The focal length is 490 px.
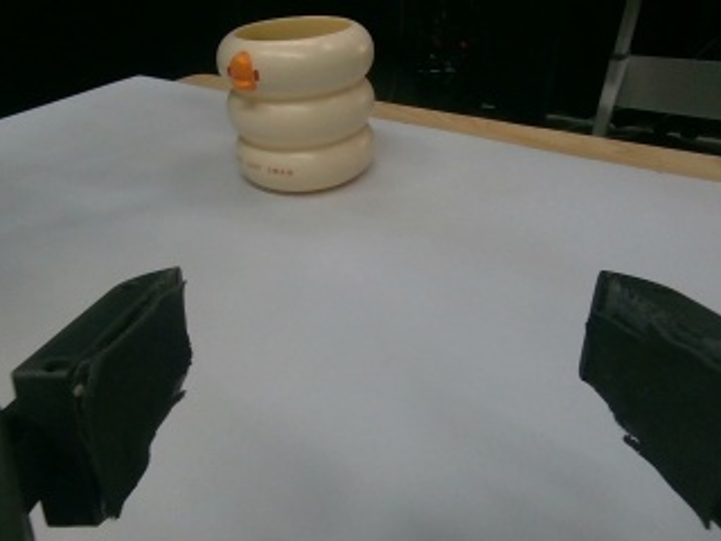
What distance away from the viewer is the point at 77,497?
6.3cm

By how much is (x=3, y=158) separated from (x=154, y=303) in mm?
454

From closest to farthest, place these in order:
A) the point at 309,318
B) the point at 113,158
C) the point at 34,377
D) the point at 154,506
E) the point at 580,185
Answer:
the point at 34,377 < the point at 154,506 < the point at 309,318 < the point at 580,185 < the point at 113,158

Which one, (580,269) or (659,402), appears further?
(580,269)

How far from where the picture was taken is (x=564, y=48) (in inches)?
61.81

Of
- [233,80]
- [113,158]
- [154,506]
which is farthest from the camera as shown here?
[113,158]

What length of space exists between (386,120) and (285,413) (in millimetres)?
335

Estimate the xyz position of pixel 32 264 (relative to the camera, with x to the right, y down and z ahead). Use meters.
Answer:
(-0.195, -0.003, 0.280)

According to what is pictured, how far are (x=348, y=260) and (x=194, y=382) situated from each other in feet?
0.35

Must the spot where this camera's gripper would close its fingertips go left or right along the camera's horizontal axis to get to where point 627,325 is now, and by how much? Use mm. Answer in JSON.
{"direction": "right", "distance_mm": 41}

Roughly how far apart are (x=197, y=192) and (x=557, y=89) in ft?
5.28

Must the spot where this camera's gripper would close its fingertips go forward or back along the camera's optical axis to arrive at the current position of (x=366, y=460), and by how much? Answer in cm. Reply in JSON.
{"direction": "forward", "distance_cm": 6.2}

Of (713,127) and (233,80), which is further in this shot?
(713,127)

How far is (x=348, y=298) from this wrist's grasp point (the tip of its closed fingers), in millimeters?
136

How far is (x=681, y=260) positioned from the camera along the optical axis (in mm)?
265

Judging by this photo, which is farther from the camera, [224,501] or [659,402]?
[224,501]

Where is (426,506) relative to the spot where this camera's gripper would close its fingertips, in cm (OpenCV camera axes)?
(1.9, 7.1, 4.9)

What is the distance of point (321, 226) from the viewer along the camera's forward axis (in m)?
0.30

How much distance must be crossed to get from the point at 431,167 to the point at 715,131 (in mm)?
1876

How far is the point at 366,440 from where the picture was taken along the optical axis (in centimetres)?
18.2

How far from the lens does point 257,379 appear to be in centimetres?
20.6

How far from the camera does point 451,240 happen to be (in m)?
0.29

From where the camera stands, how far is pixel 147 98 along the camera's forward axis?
53.9 cm

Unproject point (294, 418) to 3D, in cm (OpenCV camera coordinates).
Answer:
(-2.6, 5.8, 19.0)

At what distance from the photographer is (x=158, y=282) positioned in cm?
8.2

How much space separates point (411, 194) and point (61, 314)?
22.0 cm

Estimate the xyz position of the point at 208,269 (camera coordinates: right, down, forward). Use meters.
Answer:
(-0.086, -0.001, 0.272)
